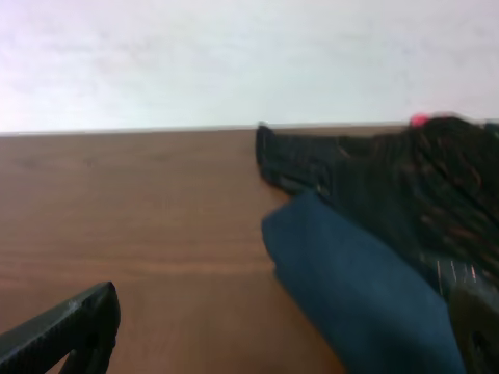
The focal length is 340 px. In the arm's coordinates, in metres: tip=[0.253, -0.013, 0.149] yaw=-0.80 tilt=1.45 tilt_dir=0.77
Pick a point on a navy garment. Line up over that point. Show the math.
Navy garment: pixel (366, 299)
Where the gripper would land: below the picture
Offset right in the picture ~ 0.060 m
Offset up in the picture ~ 0.108 m
Picture right, in the arm's axes = (cos(yaw), sin(yaw)) = (cos(-0.80), sin(-0.80)) = (0.697, -0.717)
Picture up, in the arm's axes = (-sin(yaw), cos(yaw)) = (0.717, 0.697)
Move = offset right * picture right + offset up * picture up = 0.060 * (0.697, -0.717) + 0.108 * (0.717, 0.697) = (0.119, 0.032) m
New position = tip + move = (0.253, -0.013) + (0.119, 0.032) = (0.372, 0.019) m
Length of the move = sqrt(0.119**2 + 0.032**2) = 0.123 m
Lined up before the move (within 0.02 m)? 0.123 >= 0.02, so no
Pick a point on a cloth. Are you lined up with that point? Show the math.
Cloth: pixel (477, 213)
Where the gripper would land: below the picture
Offset right in the picture ~ 0.201 m
Offset up in the picture ~ 0.224 m
Picture right, in the arm's axes = (cos(yaw), sin(yaw)) = (cos(-0.80), sin(-0.80)) = (0.697, -0.717)
Picture up, in the arm's axes = (-sin(yaw), cos(yaw)) = (0.717, 0.697)
Move = offset right * picture right + offset up * picture up = 0.201 * (0.697, -0.717) + 0.224 * (0.717, 0.697) = (0.301, 0.012) m
New position = tip + move = (0.253, -0.013) + (0.301, 0.012) = (0.554, -0.001) m
Length of the move = sqrt(0.301**2 + 0.012**2) = 0.301 m
Lined up (within 0.02 m)? 0.301 >= 0.02, so no
